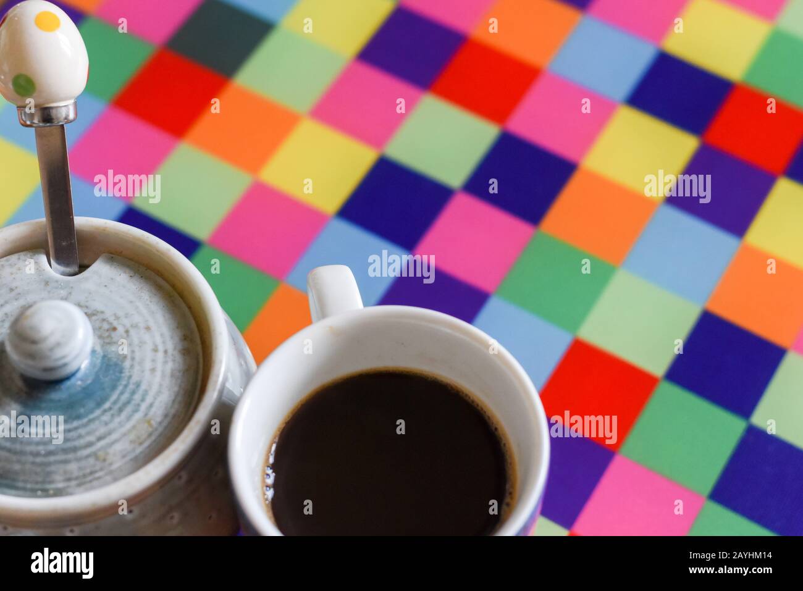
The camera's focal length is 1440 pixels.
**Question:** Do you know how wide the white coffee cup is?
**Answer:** About 7.5 cm across.

